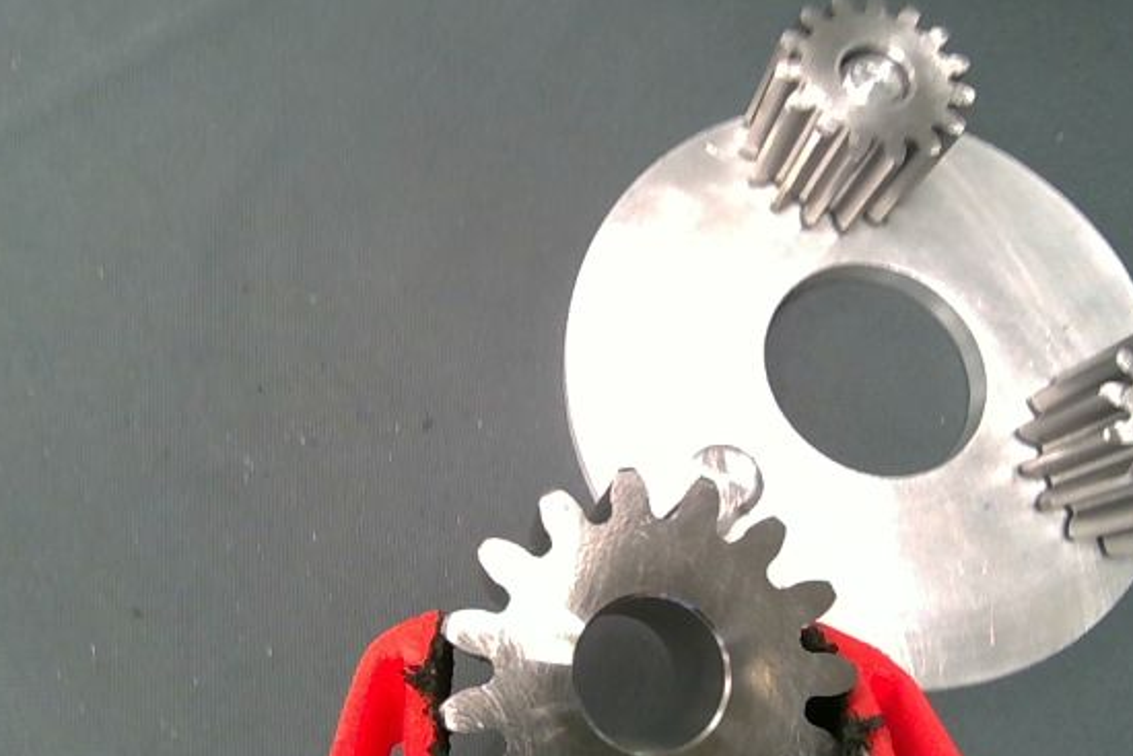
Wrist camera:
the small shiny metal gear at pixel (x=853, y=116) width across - 4.1 centimetres
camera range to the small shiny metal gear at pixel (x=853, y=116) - 16.1 centimetres
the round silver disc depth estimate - 16.1 centimetres
